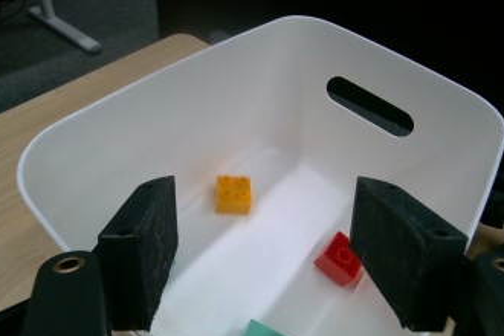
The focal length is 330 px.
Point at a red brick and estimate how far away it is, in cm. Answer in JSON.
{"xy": [336, 257], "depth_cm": 27.2}
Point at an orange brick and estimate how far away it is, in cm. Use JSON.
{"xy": [234, 193], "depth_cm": 30.5}
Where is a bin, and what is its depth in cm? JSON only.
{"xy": [83, 138], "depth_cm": 17.6}
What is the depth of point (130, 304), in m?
0.073
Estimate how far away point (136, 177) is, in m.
0.233
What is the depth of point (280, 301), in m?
0.267
